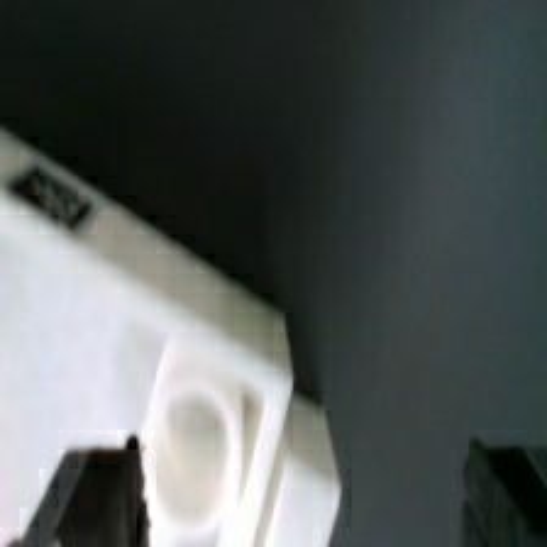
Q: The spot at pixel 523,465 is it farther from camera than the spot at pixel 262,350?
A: no
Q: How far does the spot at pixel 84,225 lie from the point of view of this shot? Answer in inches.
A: 4.9 inches
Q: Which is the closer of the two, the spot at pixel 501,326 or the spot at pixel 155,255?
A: the spot at pixel 155,255
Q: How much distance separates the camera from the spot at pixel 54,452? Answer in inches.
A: 6.0 inches
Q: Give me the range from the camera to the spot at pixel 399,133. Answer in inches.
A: 5.8 inches
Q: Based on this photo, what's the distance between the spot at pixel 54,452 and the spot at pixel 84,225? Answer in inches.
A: 2.4 inches
